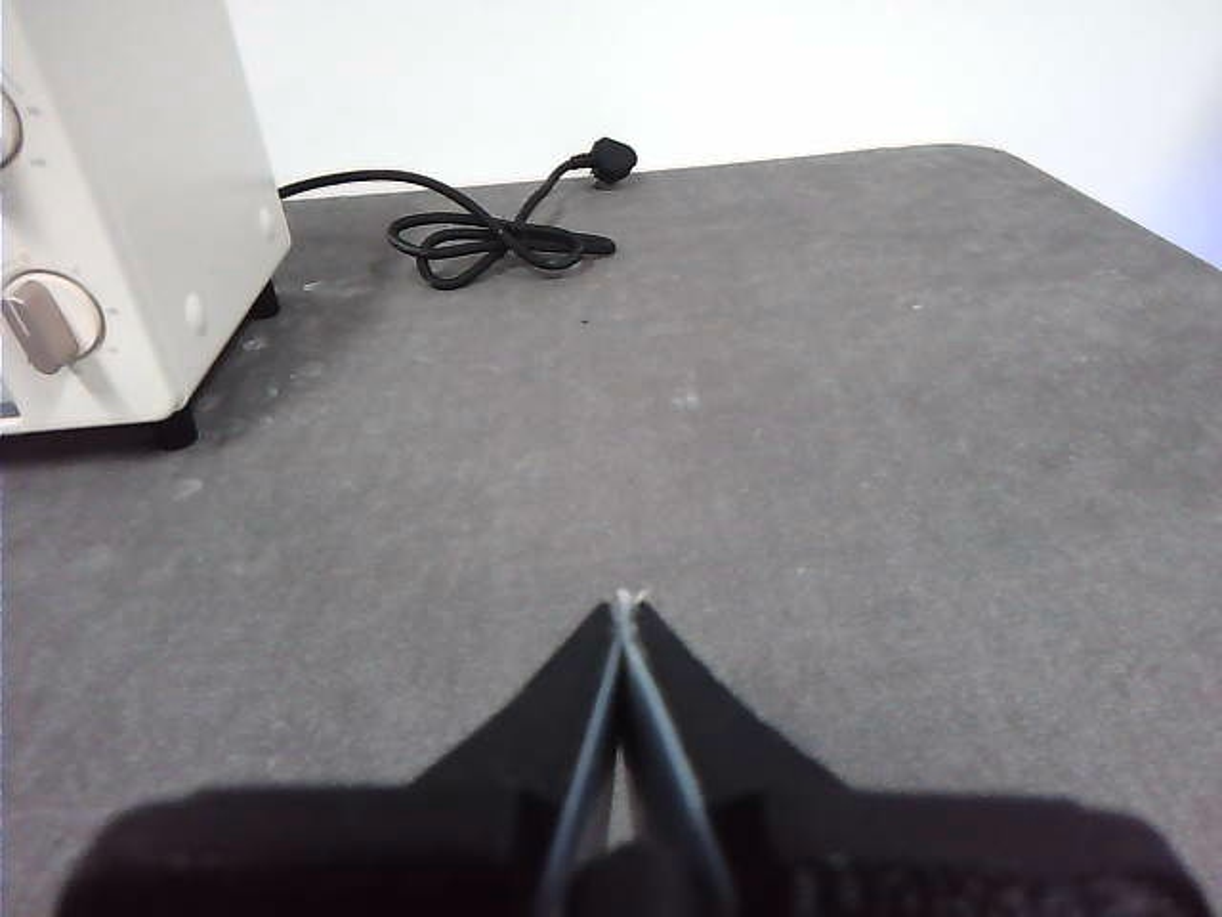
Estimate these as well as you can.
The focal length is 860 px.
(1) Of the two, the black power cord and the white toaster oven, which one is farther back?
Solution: The black power cord.
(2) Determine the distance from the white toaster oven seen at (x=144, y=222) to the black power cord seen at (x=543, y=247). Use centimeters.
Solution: Roughly 25.4 centimeters.
